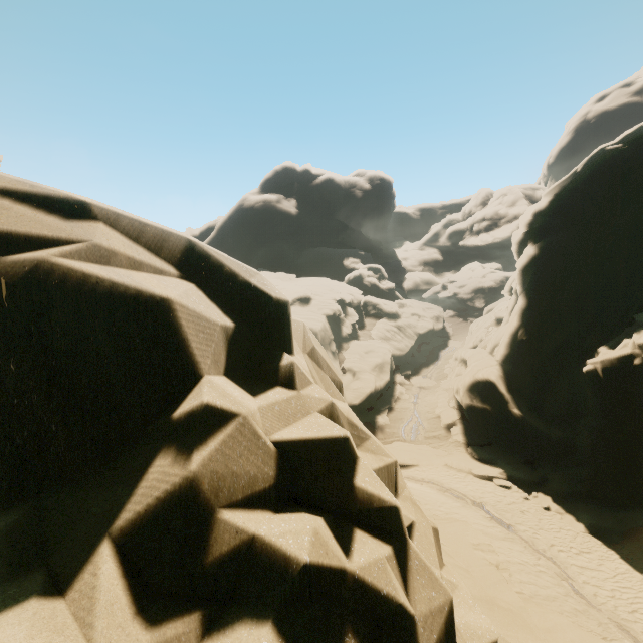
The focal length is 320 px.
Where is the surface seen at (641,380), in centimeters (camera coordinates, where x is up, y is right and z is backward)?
(-257, 1397, -1403)

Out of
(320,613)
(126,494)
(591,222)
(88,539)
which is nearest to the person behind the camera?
(88,539)

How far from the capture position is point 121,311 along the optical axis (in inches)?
72.3

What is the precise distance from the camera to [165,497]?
4.93 ft

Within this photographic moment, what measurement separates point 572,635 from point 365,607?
1367 cm

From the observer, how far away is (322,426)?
2.34 m

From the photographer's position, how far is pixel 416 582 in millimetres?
2078

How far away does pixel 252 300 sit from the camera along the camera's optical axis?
2.80 m

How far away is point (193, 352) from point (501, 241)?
8083cm

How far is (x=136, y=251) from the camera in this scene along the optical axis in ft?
7.01

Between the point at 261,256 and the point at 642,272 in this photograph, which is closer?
the point at 642,272

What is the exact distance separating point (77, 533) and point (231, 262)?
6.64ft

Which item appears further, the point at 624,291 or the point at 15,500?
the point at 624,291

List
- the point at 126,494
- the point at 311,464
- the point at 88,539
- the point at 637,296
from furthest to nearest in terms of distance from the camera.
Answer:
the point at 637,296
the point at 311,464
the point at 126,494
the point at 88,539

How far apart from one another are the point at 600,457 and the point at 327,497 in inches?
848

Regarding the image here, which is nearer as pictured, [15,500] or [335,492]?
[15,500]

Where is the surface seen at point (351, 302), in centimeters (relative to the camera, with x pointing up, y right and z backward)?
(246, 392, -4250)

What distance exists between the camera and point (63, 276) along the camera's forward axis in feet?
5.51

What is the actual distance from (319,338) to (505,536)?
2017 cm

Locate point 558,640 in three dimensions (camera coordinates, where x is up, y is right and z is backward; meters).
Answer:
(-9.74, 7.22, -9.81)

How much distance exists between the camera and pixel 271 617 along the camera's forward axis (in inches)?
57.9

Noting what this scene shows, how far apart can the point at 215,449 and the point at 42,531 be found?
75 centimetres

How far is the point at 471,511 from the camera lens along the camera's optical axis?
55.4 feet
